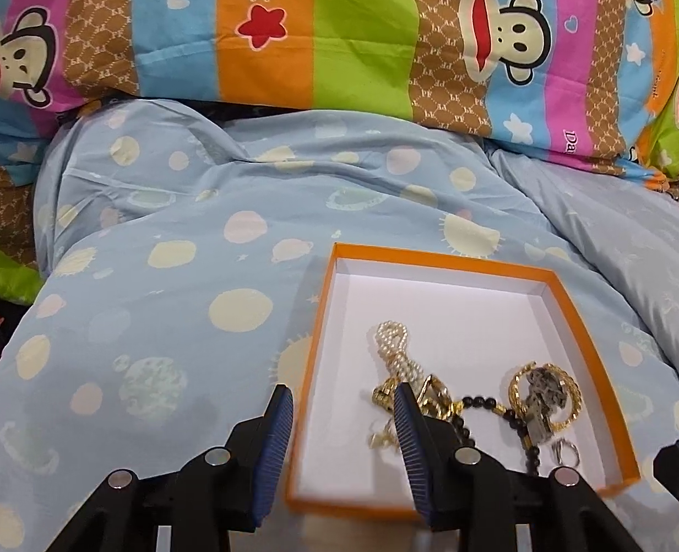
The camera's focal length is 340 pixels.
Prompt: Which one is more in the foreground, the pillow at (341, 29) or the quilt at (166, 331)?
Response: The quilt.

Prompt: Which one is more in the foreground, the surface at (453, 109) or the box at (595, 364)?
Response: The box at (595, 364).

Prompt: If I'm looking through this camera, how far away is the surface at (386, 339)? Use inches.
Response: 9.1 inches.

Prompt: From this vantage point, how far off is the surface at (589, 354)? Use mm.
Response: 199 millimeters.

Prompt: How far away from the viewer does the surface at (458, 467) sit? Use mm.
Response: 69 millimeters.

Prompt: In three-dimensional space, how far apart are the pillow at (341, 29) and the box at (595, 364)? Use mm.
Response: 492 millimeters.

